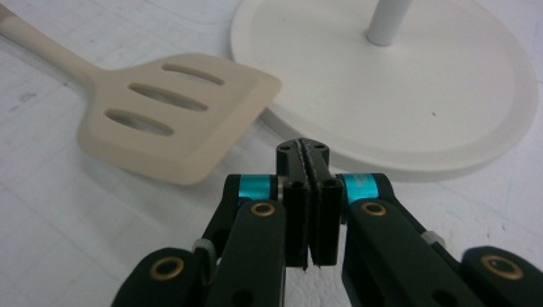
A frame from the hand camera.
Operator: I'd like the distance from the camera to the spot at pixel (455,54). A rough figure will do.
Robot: ~0.20 m
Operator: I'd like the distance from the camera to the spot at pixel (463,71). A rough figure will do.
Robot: ~0.19 m
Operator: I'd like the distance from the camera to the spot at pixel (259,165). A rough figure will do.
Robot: ~0.15 m
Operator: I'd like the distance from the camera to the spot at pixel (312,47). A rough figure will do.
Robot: ~0.19 m
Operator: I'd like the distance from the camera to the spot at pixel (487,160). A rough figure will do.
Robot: ~0.15 m
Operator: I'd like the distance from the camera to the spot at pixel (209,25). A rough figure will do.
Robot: ~0.21 m
